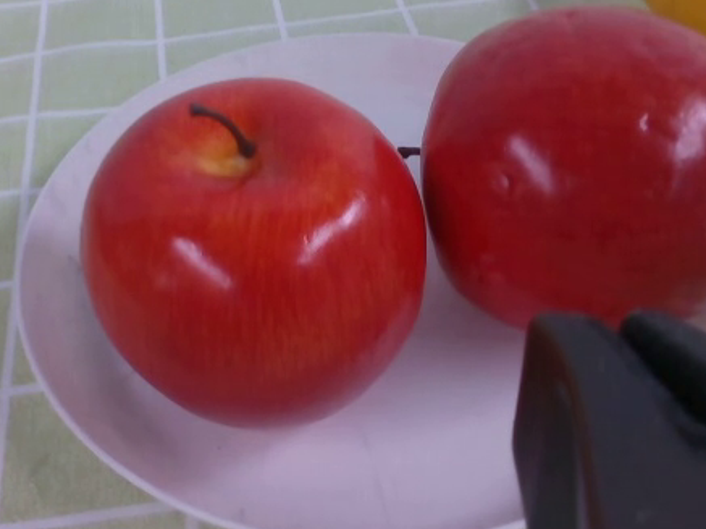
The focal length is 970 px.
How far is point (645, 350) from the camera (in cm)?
9.3
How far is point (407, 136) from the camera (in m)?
0.32
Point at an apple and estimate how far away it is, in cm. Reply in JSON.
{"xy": [256, 225], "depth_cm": 20.1}
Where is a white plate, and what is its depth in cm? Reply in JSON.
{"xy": [406, 471], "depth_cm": 23.3}
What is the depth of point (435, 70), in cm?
32.6
